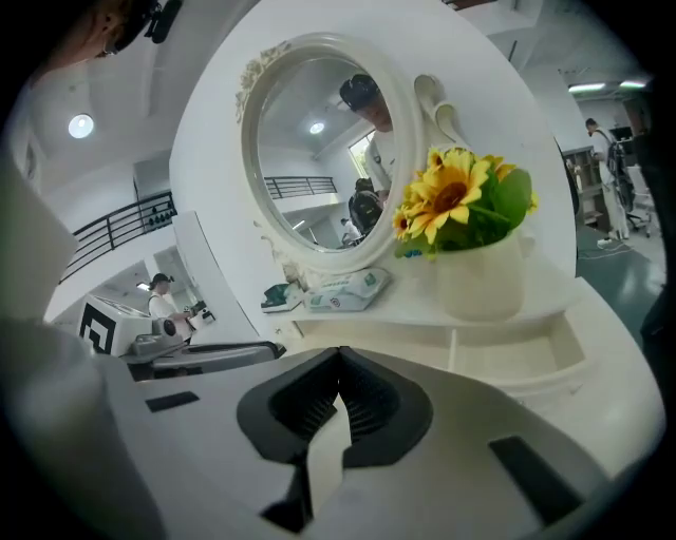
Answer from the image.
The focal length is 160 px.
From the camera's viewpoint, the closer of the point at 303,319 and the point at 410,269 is the point at 410,269.
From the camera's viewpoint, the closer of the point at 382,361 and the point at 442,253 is the point at 382,361.
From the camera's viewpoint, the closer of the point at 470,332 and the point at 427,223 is the point at 427,223.
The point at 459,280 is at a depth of 5.4 inches.
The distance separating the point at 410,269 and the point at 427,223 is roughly 7.5 inches.
